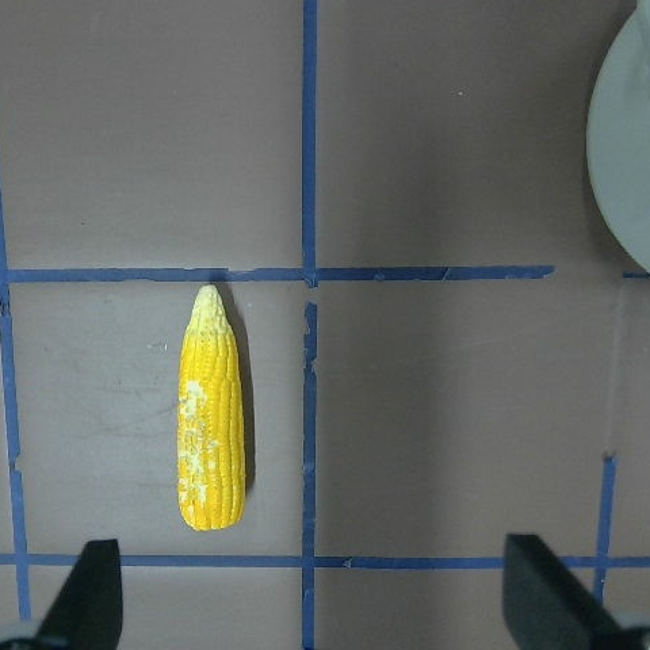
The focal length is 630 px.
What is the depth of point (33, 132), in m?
0.47
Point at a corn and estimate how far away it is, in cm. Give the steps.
Location: (210, 452)
Edges: (211, 286), (211, 528)
Size in pixels = 528 - 286 = 242 px
Actual size ~ 18.0 cm
Depth = focal length * actual size / size in pixels = 630 * 18.0 / 242 = 46.9 cm
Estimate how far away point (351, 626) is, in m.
0.53
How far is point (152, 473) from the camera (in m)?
0.51
